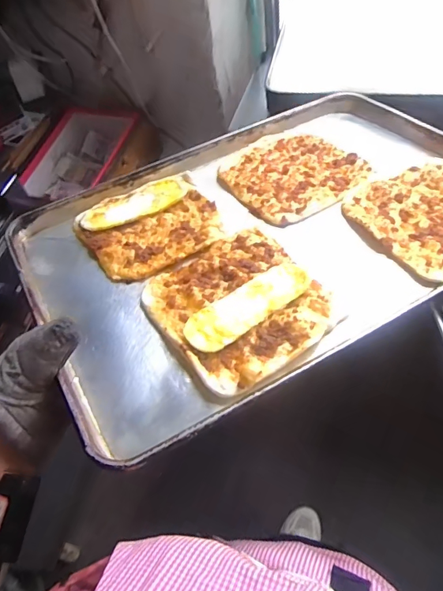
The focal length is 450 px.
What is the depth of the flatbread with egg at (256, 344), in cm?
48.4
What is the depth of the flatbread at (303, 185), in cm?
63.7
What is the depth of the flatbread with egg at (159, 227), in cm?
59.2
